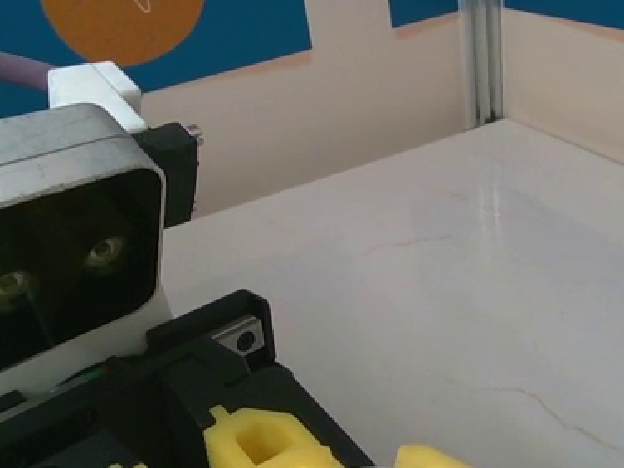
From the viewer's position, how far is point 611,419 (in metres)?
0.381

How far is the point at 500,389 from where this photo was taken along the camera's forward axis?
1.377 ft

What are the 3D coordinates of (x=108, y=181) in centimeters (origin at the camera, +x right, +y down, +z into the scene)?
(-3.5, -0.9, 11.7)

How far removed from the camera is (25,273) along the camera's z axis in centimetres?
11.8

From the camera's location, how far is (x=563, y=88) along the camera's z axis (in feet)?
2.470

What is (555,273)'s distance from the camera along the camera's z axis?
1.706 ft

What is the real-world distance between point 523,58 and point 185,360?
2.467 ft

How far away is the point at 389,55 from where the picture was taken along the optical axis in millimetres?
814

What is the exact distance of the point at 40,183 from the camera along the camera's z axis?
0.361 ft

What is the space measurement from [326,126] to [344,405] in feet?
1.512

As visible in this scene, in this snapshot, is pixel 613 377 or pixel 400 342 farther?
pixel 400 342

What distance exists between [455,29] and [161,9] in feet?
1.218

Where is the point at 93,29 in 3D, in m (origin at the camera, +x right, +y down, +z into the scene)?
(-0.217, -0.205, 0.671)

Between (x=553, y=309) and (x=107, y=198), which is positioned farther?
(x=553, y=309)

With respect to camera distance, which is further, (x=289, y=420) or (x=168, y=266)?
(x=168, y=266)

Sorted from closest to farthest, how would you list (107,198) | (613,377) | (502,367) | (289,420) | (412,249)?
(107,198) → (289,420) → (613,377) → (502,367) → (412,249)

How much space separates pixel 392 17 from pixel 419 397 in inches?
20.65

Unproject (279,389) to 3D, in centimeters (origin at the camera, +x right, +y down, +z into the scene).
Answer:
(-0.7, 3.7, 15.4)

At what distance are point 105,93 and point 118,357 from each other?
68 millimetres

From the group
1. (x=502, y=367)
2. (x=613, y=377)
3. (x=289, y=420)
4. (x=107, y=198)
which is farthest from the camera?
(x=502, y=367)

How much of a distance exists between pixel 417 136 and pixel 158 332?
0.748m

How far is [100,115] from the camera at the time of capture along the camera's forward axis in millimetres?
127

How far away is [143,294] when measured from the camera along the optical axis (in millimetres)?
145
